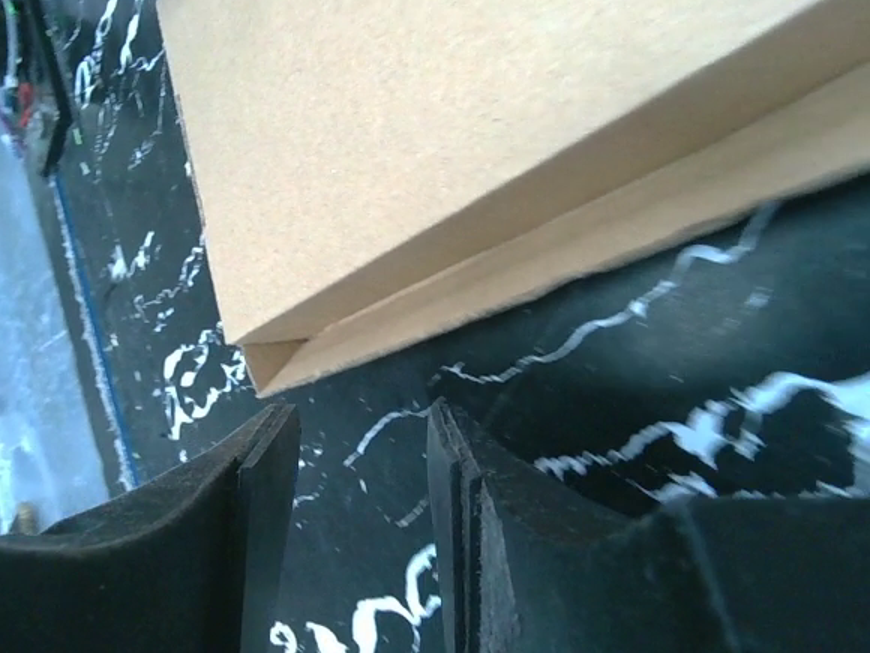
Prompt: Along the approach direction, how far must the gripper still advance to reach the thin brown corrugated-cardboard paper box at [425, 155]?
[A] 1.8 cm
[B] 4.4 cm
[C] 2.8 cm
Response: C

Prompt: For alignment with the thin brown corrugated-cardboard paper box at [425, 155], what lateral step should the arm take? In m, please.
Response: Right by 0.016 m.

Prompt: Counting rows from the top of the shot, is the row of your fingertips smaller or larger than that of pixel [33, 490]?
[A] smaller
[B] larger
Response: A

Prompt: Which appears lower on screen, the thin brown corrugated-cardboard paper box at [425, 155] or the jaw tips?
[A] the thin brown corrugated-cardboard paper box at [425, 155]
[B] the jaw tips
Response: B

